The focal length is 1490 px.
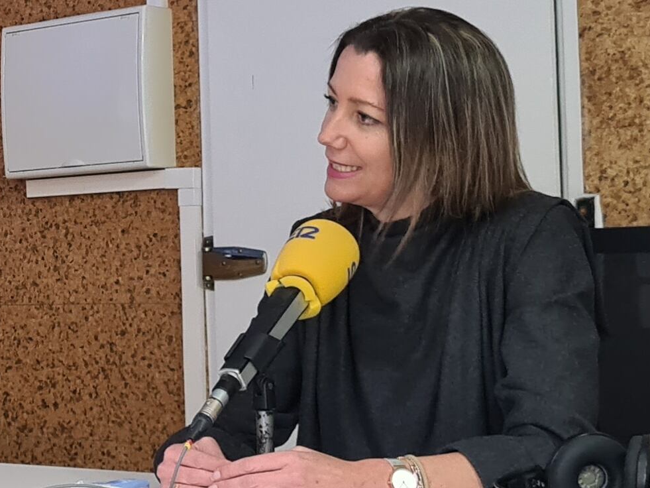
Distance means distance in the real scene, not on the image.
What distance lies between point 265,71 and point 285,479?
1865mm

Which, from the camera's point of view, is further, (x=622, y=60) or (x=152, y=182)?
(x=152, y=182)

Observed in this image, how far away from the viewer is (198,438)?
1806 millimetres

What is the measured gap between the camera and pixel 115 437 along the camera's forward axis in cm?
376

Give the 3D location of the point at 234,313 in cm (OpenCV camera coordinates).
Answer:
(-21, 16, 352)

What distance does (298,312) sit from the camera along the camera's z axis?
1.75m

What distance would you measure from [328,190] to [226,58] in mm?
1528

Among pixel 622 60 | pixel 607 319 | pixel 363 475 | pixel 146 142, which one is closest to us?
pixel 363 475

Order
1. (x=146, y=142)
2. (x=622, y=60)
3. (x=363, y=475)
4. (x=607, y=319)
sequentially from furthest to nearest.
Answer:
(x=146, y=142), (x=622, y=60), (x=607, y=319), (x=363, y=475)

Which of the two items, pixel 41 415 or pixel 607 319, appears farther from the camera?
pixel 41 415

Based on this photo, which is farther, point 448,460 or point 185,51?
point 185,51

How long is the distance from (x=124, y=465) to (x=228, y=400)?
6.83 ft

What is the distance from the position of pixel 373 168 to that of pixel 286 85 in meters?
1.42

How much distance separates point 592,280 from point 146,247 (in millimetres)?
1940

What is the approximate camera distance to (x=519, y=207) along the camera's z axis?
6.60 ft

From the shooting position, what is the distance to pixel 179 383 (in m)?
3.64

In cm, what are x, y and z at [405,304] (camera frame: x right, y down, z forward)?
(11, 8, 203)

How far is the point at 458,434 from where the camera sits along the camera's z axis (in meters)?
1.95

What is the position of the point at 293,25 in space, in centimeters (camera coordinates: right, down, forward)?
(-7, -50, 341)

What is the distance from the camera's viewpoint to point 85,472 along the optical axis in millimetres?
2297

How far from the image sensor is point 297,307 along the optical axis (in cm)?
175

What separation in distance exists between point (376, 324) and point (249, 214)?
1461 millimetres

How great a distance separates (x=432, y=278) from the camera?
6.63ft
